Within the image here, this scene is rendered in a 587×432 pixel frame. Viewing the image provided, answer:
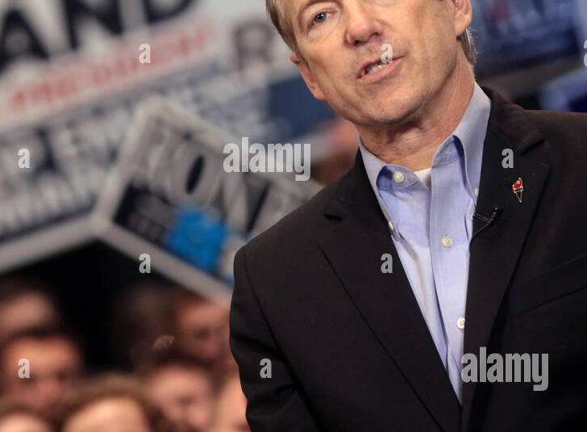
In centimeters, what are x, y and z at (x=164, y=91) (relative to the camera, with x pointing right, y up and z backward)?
(-46, 45, -387)

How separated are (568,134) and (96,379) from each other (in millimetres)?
2450

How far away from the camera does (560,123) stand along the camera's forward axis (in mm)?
1728

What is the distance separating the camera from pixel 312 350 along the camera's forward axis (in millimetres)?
1724

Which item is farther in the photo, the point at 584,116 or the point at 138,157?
the point at 138,157

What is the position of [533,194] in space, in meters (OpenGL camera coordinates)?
(0.36, 0.03, -1.66)

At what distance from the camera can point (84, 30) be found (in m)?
3.91

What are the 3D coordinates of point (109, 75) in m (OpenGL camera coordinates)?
(-0.67, 0.51, -3.90)

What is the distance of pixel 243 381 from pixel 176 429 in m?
1.84

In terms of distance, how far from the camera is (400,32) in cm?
171

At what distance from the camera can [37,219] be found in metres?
3.89

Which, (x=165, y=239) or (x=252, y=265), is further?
(x=165, y=239)

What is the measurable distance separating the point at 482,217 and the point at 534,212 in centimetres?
8

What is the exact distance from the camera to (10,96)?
392 cm

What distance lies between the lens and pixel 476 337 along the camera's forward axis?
1595 millimetres

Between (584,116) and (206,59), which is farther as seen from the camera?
(206,59)

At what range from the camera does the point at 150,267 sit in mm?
3821

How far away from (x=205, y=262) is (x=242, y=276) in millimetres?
1952

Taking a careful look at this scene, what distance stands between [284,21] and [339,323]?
20.3 inches

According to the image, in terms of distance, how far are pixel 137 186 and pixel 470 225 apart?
90.0 inches

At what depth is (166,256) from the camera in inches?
150
